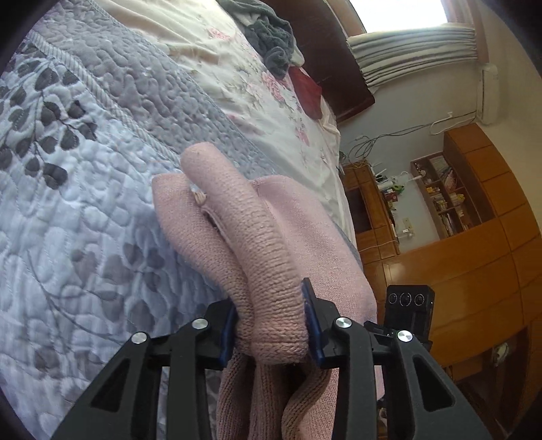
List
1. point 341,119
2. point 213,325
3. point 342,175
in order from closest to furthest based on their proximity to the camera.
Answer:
1. point 213,325
2. point 341,119
3. point 342,175

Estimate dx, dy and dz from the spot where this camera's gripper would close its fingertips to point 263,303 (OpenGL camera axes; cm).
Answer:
(-0.3, 0.5, 4.9)

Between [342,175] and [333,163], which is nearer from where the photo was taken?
[333,163]

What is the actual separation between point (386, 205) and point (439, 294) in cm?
111.6

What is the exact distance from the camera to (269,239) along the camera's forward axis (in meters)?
0.089

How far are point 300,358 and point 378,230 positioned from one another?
6.823 feet

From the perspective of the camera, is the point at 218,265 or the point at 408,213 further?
the point at 408,213

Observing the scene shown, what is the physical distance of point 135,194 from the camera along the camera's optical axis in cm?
14.9

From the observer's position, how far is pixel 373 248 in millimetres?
1829

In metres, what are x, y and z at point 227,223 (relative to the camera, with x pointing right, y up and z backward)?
(-0.020, 0.004, -0.095)

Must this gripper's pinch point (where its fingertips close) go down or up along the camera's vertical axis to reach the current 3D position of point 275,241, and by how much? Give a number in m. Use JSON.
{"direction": "up", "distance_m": 0.030}

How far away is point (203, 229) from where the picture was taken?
109 mm

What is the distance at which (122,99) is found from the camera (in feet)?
0.463

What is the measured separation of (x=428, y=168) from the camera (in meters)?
2.071

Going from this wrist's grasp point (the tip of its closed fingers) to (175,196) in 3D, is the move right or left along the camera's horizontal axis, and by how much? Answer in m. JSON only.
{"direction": "left", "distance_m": 0.059}

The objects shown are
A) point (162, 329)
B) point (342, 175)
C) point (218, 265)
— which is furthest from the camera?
point (342, 175)

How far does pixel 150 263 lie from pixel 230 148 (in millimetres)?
267

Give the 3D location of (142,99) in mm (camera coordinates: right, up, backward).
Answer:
(-147, 151, -169)

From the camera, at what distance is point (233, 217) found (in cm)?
9.3

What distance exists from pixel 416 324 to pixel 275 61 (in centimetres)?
97.1

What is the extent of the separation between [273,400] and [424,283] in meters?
1.944

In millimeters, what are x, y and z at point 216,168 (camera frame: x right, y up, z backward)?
(-29, 33, -105)

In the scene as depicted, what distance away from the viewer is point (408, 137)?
1.881m

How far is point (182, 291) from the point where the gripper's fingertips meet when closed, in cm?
9.2

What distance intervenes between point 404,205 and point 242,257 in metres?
2.844

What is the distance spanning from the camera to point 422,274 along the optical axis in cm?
146.0

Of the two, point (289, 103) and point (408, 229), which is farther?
point (408, 229)
